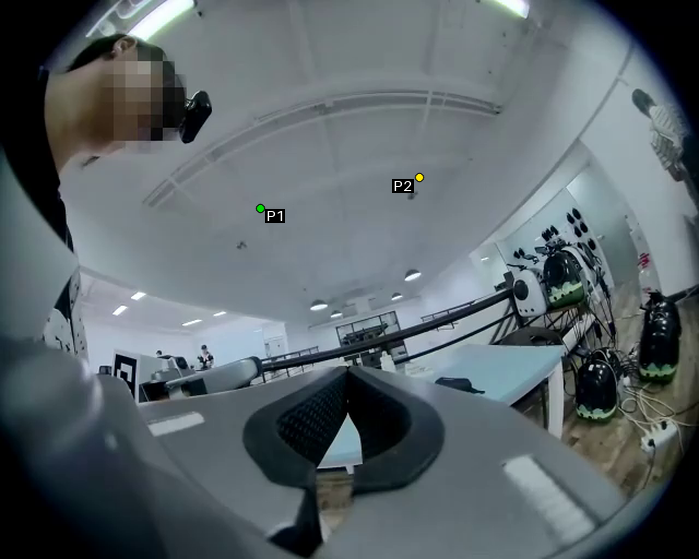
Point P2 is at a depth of 2.96 meters.
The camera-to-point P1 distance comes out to 2.70 meters.
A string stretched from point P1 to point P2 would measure 3.23 meters.
